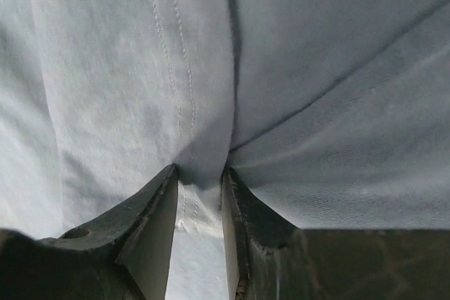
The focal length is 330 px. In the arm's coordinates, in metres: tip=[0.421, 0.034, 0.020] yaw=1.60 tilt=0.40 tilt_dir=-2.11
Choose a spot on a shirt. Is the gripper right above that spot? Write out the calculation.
Shirt: at (338, 57)
Where the gripper would land: (198, 173)
Error right in the picture ≈ 0.047 m
Error up in the picture ≈ 0.062 m
Picture right, in the arm's axes = (cos(yaw), sin(yaw)) = (cos(1.60), sin(1.60)) = (-0.029, 1.000)
Picture up, in the arm's axes = (-sin(yaw), cos(yaw)) = (-1.000, -0.029)
Move = error right * picture right + error up * picture up = 0.047 * (-0.029, 1.000) + 0.062 * (-1.000, -0.029) = (-0.063, 0.045) m
Target = tip + move = (0.421, 0.034) + (-0.063, 0.045) = (0.358, 0.079) m
Length of the move = sqrt((-0.063)^2 + 0.045^2) = 0.077 m
Lined up (within 0.02 m)? 0.077 >= 0.02, so no
